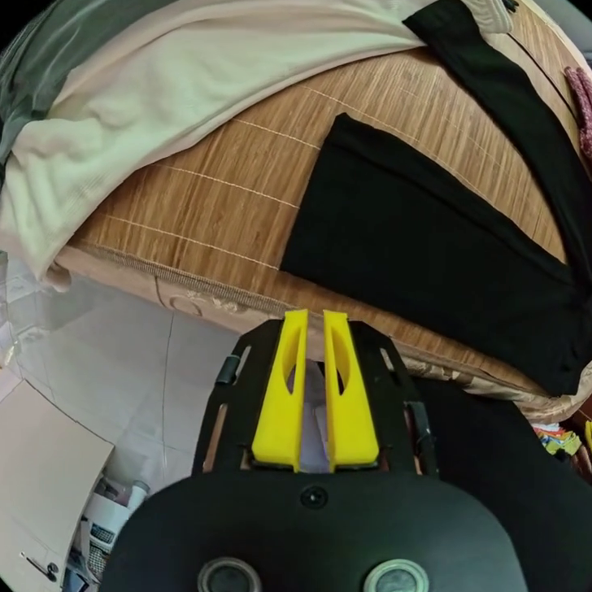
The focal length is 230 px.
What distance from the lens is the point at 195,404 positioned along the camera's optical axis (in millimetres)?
1024

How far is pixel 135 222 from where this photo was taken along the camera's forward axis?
22.5 cm

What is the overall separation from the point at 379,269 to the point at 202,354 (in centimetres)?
91.3

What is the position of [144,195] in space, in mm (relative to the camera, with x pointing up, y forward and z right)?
(118, 219, -174)

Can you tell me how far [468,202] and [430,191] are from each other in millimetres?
70

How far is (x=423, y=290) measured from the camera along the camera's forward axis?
0.270m

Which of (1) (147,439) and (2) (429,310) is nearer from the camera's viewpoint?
(2) (429,310)

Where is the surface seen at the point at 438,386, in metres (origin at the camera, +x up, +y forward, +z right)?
(-0.148, 0.314, 0.238)

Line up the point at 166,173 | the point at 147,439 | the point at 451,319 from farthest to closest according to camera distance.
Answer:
the point at 147,439
the point at 451,319
the point at 166,173

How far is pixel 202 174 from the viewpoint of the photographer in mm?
222

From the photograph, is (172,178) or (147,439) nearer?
(172,178)

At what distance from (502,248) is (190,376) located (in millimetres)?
1181

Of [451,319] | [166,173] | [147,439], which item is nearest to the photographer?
[166,173]

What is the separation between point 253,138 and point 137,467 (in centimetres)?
204.0

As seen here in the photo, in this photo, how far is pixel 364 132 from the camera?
0.216m

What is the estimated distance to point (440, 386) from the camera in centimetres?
31.5

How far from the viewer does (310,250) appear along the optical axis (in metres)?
0.245

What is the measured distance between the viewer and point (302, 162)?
0.753 feet

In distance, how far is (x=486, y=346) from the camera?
304 mm

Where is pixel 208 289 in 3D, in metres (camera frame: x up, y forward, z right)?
(0.009, 0.254, -0.101)

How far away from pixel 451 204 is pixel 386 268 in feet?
0.432

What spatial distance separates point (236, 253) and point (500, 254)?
38.8cm

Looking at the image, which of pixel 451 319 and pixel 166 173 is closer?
pixel 166 173
